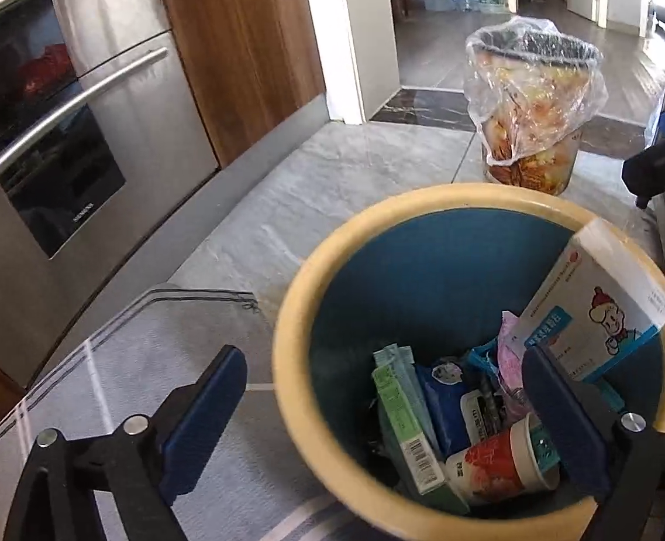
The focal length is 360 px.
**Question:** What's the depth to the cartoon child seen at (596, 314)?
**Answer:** Around 18.3cm

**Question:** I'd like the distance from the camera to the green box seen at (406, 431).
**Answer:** Around 23.3cm

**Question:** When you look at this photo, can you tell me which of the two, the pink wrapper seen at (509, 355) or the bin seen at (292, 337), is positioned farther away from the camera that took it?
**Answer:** The pink wrapper

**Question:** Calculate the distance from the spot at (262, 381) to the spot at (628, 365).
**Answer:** Around 28.6cm

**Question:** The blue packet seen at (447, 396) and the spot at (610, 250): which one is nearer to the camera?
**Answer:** The spot at (610, 250)

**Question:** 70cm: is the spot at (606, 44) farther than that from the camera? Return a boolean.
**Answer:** True

